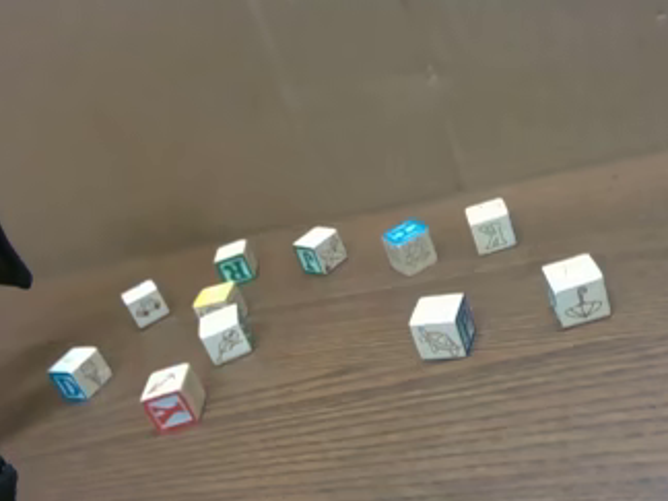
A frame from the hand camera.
What distance is the spot at pixel 522,201 from the camera at?

57.2 centimetres

Could you estimate how far the spot at pixel 36,209 is from the camera?

84.8 centimetres

The spot at pixel 512,40 or the spot at pixel 310,398: which one is nearer the camera?

The spot at pixel 310,398

Can you tell how far the spot at pixel 128,145 is from the camera?

74.6 centimetres

How far from the camera would you say the spot at pixel 279,29 is?

61.6 centimetres

Estimate the camera's range to the spot at pixel 266,353.

50.4 centimetres

Taking depth into account, what's the distance between the spot at pixel 522,201 and the spot at pixel 36,209?

60.0 centimetres

